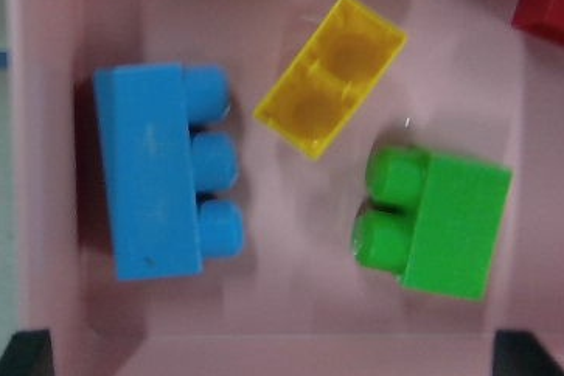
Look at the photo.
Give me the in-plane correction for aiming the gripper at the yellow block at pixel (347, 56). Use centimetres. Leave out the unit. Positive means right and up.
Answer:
(+4.8, +4.8)
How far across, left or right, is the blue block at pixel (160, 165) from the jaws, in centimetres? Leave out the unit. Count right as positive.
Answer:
-4.3
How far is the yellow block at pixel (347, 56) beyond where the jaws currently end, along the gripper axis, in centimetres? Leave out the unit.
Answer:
20.4
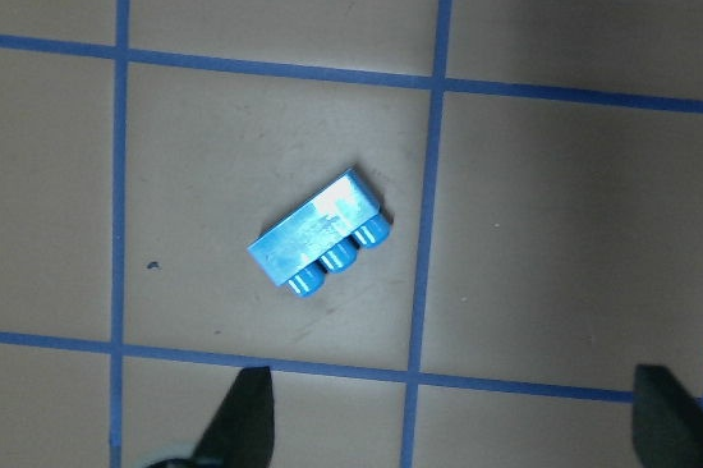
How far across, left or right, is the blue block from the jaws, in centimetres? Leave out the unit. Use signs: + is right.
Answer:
-8.2
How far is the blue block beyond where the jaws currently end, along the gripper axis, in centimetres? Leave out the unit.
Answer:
27.1
